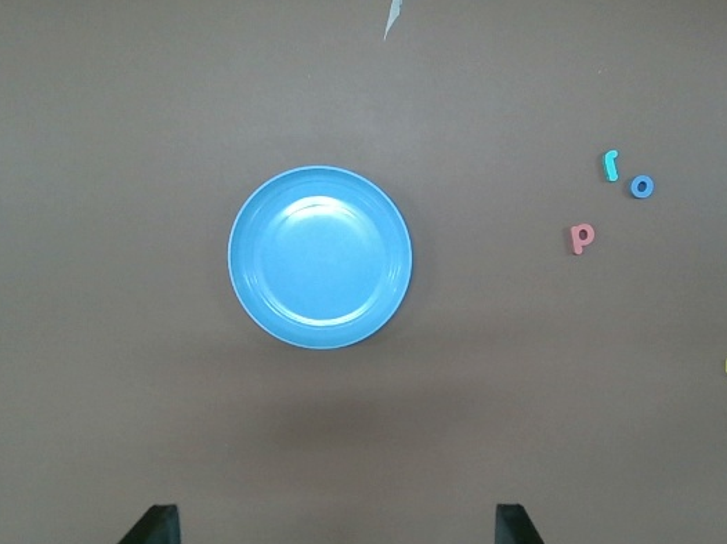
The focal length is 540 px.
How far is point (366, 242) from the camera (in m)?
0.595
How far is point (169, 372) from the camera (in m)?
0.622
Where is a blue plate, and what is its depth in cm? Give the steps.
Location: (318, 246)
Endpoints: (228, 257), (411, 257)
Apparent span = 411 − 228 = 183 px
True span ≈ 19.7 cm
Depth = focal length × true span / apparent span = 540 × 19.7 / 183 = 58.1 cm
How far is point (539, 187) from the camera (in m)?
0.593
